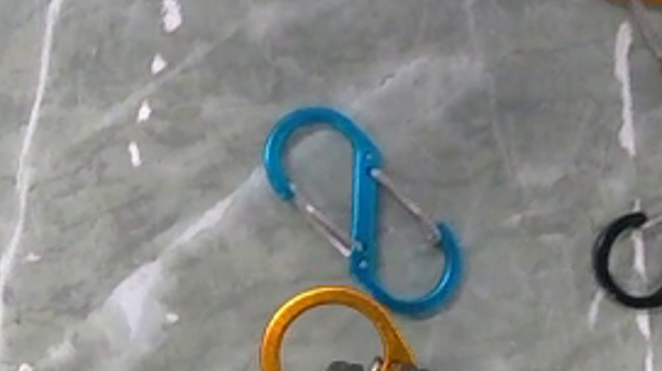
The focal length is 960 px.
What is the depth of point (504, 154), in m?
0.216
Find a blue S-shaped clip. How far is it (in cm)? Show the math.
Position in the image: (357, 242)
Opposite edges: (282, 121), (447, 301)
Span in pixels = √((447 - 282)² + (301 - 121)²) = 244 px
Real span ≈ 5.2 cm
Distance = focal length × real span / span in pixels = 960 × 5.2 / 244 = 20.5 cm
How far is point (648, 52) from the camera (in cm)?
22.2
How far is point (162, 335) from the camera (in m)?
0.202
